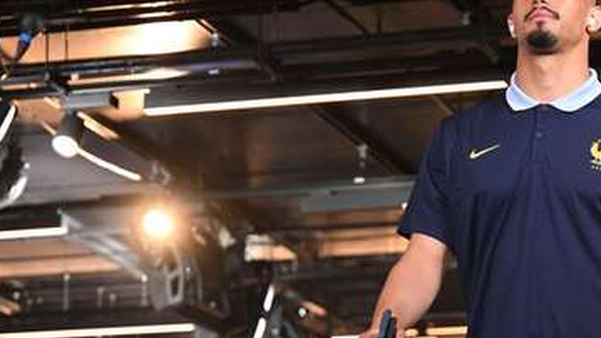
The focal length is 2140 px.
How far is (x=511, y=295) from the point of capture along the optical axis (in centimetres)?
332

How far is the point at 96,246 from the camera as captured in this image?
12377 millimetres

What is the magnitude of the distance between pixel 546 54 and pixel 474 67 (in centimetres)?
463

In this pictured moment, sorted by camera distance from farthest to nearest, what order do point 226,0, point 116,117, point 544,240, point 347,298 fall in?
point 347,298 → point 116,117 → point 226,0 → point 544,240

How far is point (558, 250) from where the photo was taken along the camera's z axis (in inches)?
131

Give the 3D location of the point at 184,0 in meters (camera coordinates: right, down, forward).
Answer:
(-0.42, -0.61, 7.81)

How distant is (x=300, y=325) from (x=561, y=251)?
9.26 m

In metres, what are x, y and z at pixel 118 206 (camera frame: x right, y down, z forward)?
(-0.95, 0.20, 11.30)

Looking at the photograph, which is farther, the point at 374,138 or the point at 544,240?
the point at 374,138

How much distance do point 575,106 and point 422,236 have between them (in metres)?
0.33

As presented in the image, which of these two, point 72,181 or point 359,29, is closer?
point 359,29

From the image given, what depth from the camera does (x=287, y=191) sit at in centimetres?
1027

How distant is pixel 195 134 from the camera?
35.1ft

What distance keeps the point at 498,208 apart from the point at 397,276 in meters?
0.21

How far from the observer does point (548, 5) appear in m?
3.44

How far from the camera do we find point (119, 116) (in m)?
10.4

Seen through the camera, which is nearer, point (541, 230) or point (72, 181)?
point (541, 230)

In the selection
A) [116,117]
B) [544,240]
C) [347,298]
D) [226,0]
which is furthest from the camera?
[347,298]

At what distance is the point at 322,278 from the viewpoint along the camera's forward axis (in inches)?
488

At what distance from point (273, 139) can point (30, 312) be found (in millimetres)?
3625

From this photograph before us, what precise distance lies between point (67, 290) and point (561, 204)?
1069 centimetres

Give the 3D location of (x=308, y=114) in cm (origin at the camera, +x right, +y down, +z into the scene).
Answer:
(4, -26, 1028)

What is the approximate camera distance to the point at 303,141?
10.8 metres
